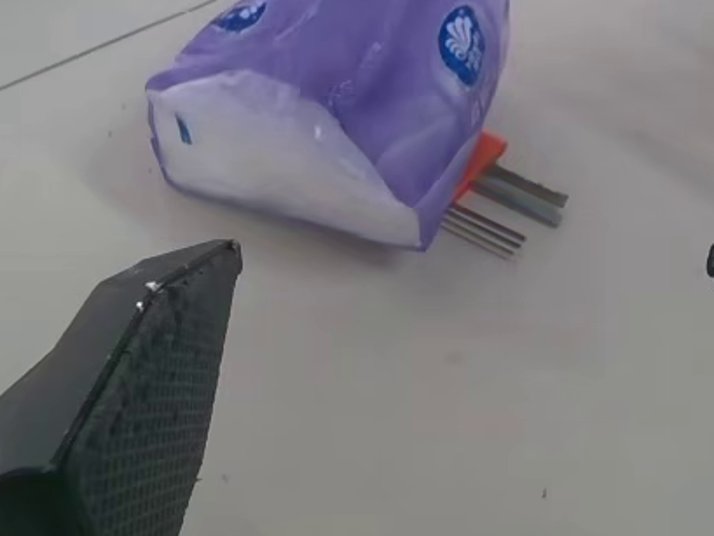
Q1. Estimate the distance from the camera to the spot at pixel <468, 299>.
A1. Roughly 21 cm.

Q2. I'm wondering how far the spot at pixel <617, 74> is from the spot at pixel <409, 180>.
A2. Roughly 15 cm.

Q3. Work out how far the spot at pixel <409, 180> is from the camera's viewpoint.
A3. Roughly 20 cm.

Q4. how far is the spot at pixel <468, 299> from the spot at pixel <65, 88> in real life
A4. Roughly 16 cm.

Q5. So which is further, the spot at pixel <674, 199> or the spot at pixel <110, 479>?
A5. The spot at pixel <674, 199>.

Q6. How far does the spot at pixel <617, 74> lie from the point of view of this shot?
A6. Roughly 29 cm.

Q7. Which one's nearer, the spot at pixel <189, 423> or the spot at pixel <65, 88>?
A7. The spot at pixel <189, 423>.

